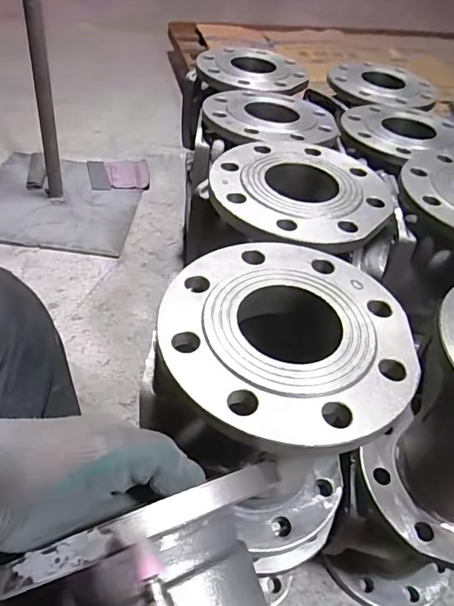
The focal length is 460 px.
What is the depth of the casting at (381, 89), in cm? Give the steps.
Endpoints: (326, 81), (435, 88)
Actual span ≈ 18.5 cm
Span in pixels = sqrt((435 - 326)^2 + (88 - 81)^2) = 109 px
Depth = focal length * actual span / span in pixels = 460 * 18.5 / 109 = 78.1 cm
